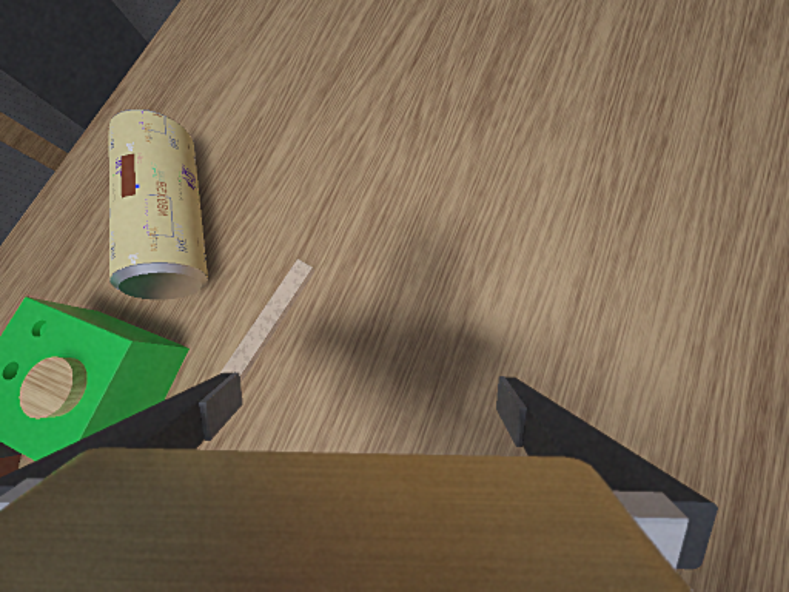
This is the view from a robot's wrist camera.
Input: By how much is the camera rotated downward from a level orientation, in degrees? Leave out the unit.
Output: 73
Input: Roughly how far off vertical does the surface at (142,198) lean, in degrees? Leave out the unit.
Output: 66
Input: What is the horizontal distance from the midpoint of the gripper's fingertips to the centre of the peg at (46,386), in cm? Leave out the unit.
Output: 19.2
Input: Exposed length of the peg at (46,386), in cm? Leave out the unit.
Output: 0.7
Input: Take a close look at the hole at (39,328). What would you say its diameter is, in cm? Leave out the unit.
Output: 1.1
